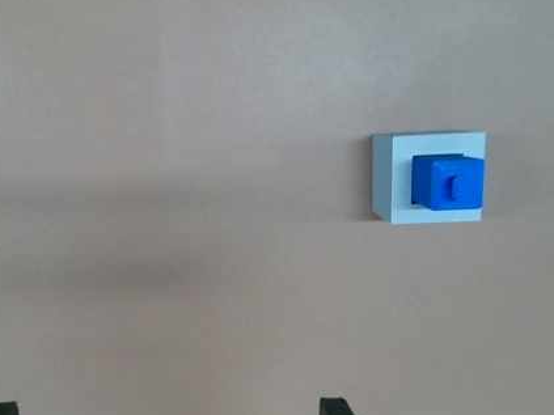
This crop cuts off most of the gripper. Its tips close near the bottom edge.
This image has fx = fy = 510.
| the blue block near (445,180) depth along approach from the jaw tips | 31.8 cm |
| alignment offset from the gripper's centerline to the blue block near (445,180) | right by 22.8 cm and up by 5.3 cm |
